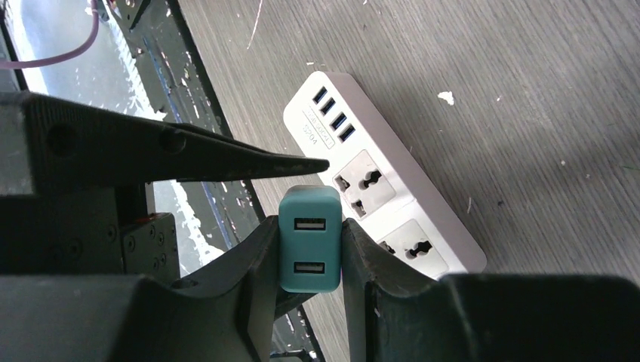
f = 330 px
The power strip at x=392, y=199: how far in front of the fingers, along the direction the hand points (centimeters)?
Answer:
3.3 cm.
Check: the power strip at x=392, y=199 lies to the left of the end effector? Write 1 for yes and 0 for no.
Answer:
0
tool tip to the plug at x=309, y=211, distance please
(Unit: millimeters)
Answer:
I estimate 22 mm.
